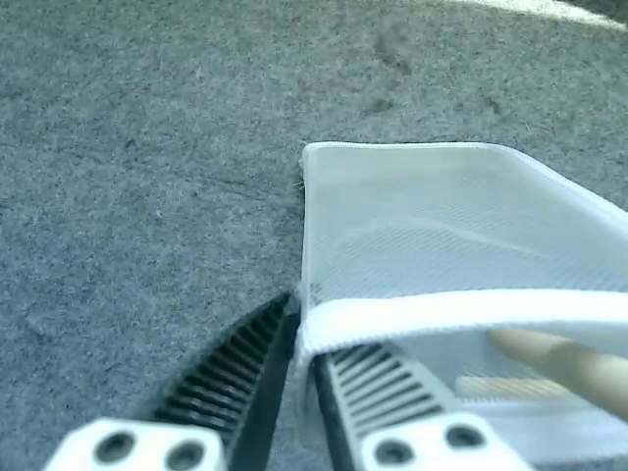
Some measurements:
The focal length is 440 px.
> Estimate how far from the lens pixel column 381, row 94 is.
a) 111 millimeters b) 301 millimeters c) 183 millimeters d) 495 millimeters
b)
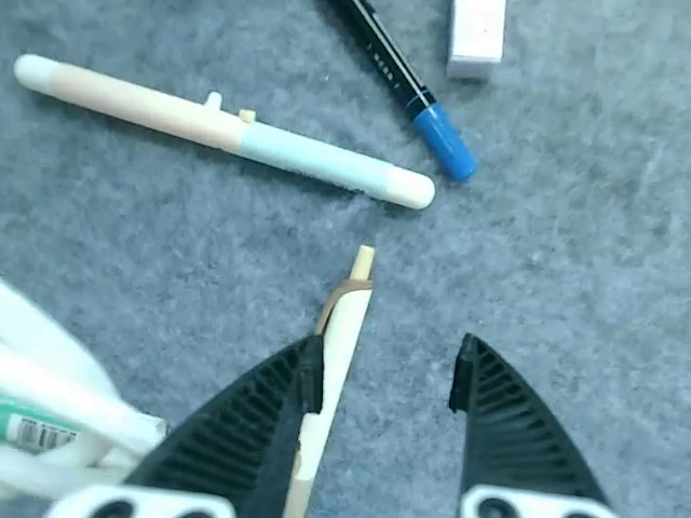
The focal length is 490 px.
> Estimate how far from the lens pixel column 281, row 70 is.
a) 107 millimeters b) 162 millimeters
b)
